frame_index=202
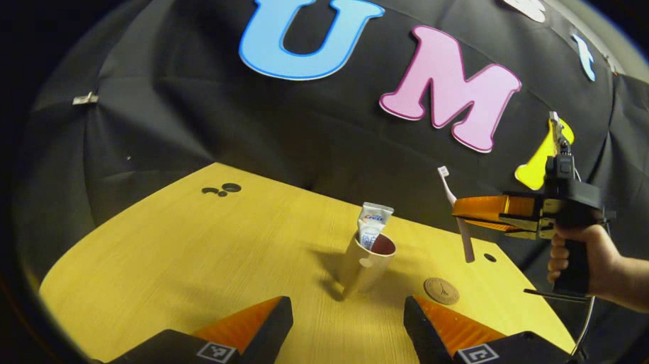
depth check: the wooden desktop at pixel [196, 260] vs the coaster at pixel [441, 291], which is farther the coaster
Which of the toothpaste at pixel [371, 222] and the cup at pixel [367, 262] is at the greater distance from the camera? the toothpaste
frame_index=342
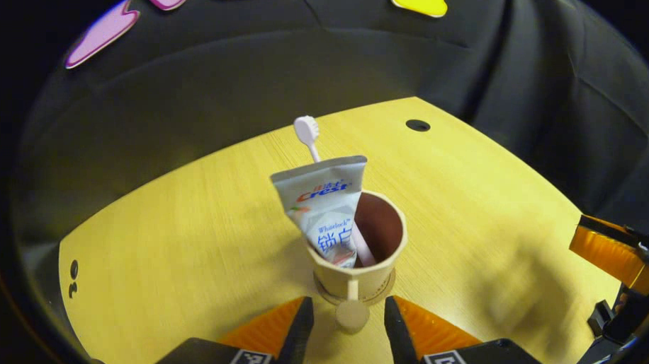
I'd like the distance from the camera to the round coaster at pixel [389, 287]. 7.9 inches
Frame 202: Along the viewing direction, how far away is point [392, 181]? 23.1 inches
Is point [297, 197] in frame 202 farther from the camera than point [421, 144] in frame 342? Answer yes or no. yes
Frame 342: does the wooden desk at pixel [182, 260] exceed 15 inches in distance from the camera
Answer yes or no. no
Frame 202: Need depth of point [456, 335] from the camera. 2.9 inches
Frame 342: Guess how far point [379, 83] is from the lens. 15.8 inches
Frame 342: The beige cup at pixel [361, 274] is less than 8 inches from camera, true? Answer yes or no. yes
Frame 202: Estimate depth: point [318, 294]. 11.4 inches
